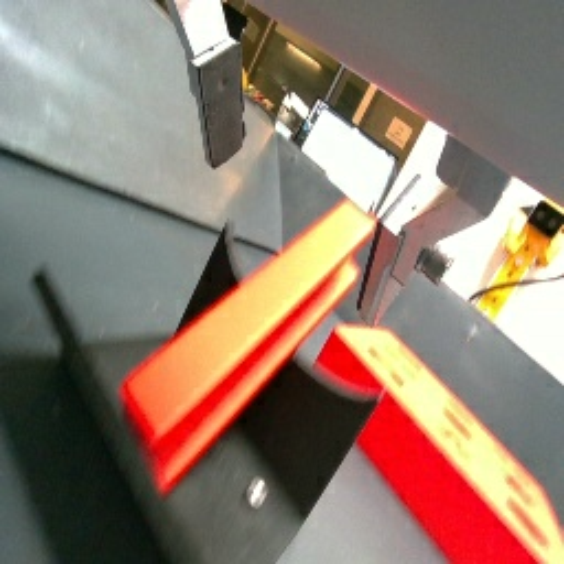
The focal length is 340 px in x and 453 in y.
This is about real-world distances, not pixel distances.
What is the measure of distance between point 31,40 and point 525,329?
784mm

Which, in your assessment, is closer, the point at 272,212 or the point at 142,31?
the point at 142,31

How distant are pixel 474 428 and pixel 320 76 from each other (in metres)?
4.344

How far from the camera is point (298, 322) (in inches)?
7.38

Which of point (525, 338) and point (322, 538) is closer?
point (322, 538)

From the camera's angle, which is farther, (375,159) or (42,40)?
(375,159)

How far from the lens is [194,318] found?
22.4cm

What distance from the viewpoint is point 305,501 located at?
7.20 inches

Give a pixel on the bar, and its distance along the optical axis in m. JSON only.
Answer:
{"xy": [239, 351], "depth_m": 0.138}

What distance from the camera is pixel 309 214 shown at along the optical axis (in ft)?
2.184

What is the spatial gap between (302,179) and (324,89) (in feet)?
12.800

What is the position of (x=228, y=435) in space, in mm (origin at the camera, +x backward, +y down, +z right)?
(-193, 65, -27)

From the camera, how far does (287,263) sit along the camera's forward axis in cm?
17.1

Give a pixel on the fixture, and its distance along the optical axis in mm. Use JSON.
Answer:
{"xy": [265, 470], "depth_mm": 193}

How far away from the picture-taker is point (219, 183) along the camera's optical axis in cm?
50.3

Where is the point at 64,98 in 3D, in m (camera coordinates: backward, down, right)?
(-0.307, -0.125, -0.190)

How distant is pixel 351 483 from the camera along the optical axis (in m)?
0.256

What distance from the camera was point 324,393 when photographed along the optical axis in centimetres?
18.1

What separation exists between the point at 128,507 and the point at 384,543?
174 millimetres
